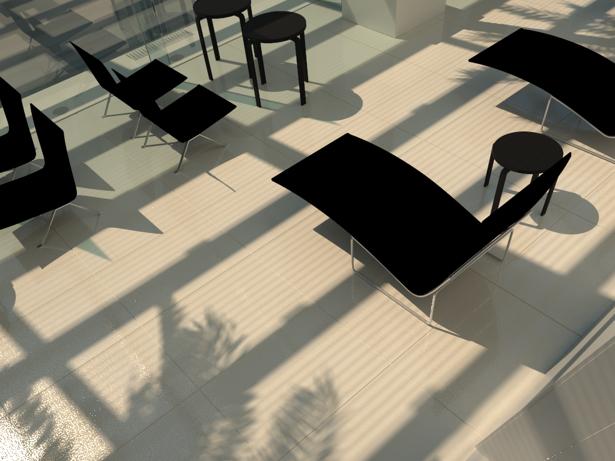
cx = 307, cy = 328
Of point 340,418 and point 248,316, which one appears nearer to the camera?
point 340,418

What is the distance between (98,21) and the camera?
5.94 meters

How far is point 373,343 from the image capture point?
3904mm

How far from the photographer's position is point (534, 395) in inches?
108

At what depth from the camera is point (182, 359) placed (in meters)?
3.96

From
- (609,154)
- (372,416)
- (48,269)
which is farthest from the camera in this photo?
(609,154)

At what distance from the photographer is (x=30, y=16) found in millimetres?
5476

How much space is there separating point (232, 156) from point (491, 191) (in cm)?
264

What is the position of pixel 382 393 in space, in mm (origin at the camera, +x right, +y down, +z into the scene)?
(523, 456, 3635)

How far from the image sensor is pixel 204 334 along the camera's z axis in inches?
161

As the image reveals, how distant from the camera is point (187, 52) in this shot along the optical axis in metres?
6.85

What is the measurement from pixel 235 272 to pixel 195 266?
374mm

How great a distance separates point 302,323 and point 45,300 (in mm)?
2230

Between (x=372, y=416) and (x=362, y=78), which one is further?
(x=362, y=78)

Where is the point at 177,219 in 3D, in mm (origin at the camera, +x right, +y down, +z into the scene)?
(-1233, -1029, 4966)

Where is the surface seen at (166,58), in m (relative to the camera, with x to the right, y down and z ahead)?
(-1.68, -3.21, 6.23)

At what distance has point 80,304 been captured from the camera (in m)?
4.40

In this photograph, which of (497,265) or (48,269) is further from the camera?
(48,269)

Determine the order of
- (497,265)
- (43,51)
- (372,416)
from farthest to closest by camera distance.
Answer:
1. (43,51)
2. (497,265)
3. (372,416)

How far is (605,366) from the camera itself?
2097mm

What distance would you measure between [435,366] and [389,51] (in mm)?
4743

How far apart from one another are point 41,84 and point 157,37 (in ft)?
4.64

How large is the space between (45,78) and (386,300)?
4.76 meters
